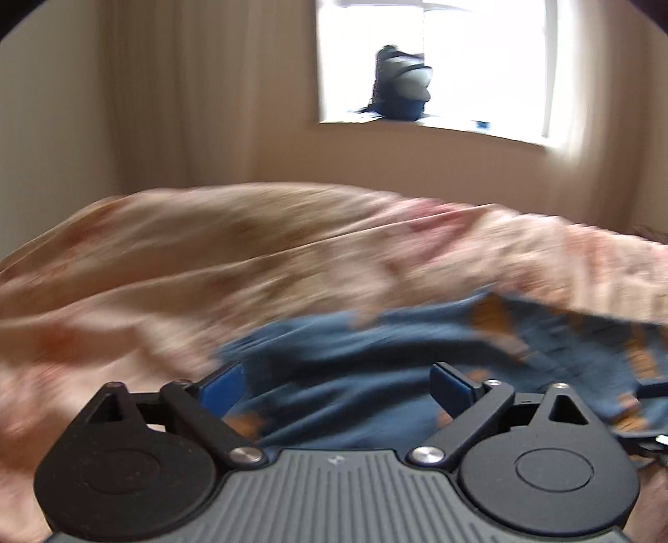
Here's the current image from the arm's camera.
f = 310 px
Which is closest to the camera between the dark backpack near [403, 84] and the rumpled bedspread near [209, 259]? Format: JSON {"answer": "rumpled bedspread"}
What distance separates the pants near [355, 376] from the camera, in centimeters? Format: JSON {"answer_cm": 22.9}
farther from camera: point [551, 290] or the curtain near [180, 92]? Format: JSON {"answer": "curtain near [180, 92]"}
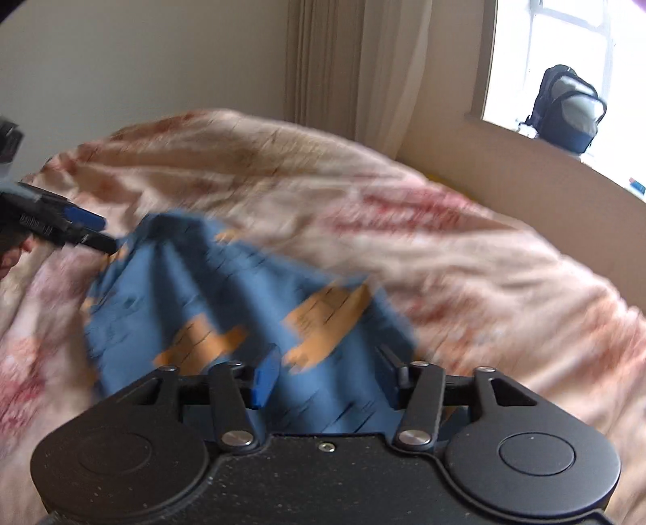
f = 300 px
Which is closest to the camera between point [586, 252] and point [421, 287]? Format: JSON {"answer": "point [421, 287]"}
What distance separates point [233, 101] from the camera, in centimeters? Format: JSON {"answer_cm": 175.1}
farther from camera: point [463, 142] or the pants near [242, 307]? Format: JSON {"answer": "point [463, 142]"}
